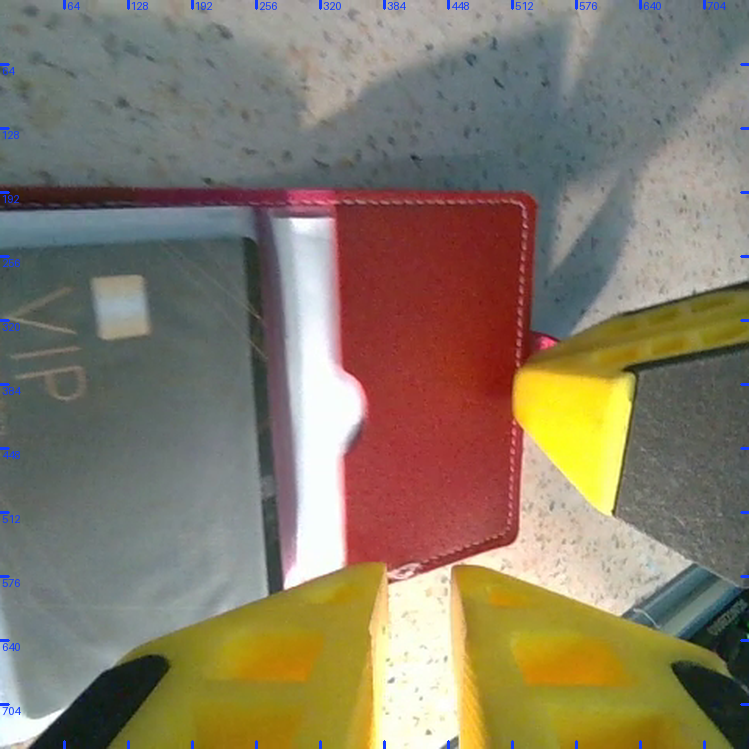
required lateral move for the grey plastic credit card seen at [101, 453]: Left
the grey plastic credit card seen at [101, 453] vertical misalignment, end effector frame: Up 0.010 meters
